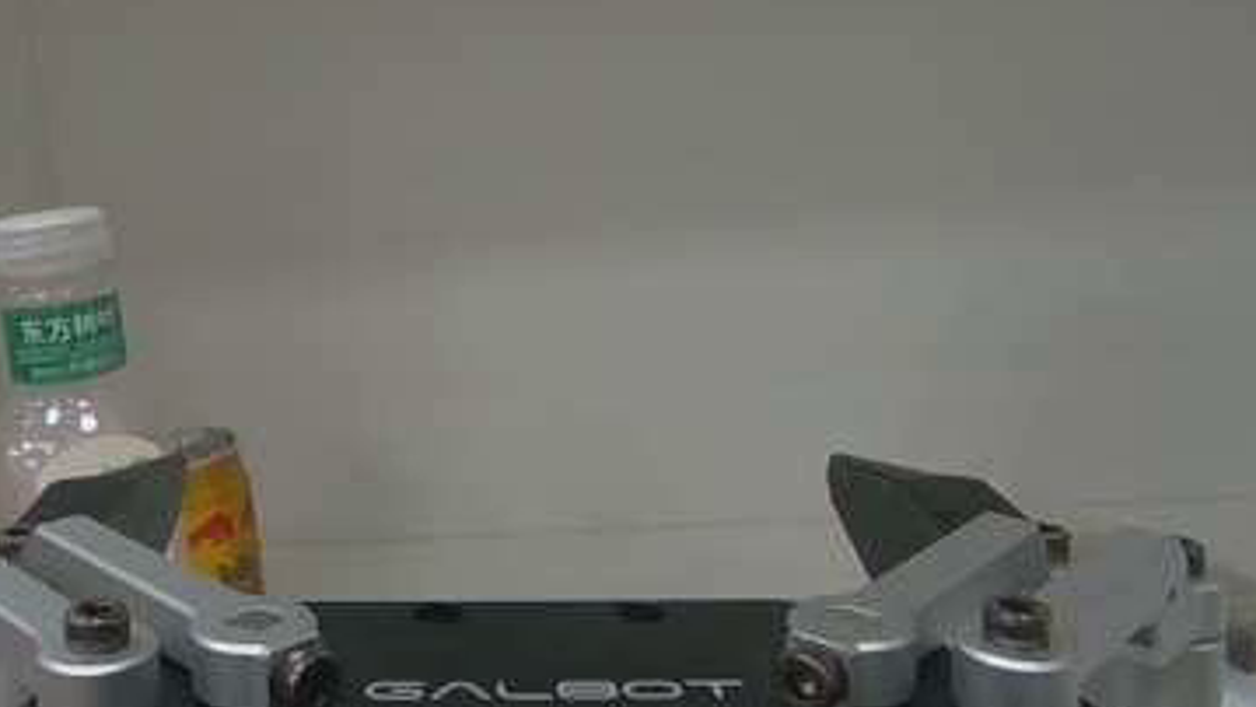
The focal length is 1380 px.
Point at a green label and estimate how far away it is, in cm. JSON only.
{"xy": [57, 341], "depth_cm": 47.4}
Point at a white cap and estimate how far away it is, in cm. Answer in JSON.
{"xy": [33, 243], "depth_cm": 47.6}
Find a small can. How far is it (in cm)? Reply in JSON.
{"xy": [218, 540], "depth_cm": 55.9}
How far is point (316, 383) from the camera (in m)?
0.692
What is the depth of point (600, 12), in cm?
64.7
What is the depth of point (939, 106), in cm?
62.8
